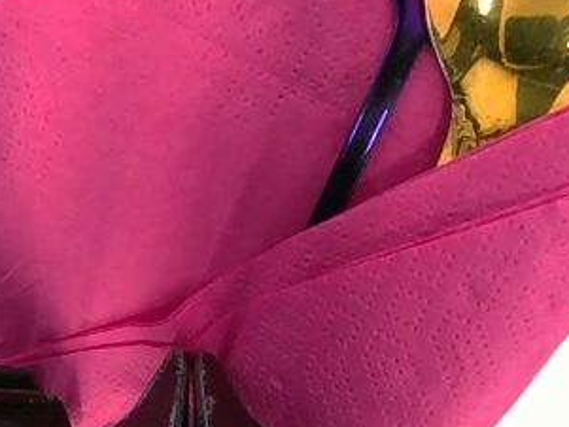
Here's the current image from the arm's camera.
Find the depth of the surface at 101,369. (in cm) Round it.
15 cm.

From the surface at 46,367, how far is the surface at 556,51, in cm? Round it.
11 cm.

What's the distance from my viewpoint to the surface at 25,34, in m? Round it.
0.13 m.

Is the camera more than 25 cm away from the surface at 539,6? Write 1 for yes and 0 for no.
0

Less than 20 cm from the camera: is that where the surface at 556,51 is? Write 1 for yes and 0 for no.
1

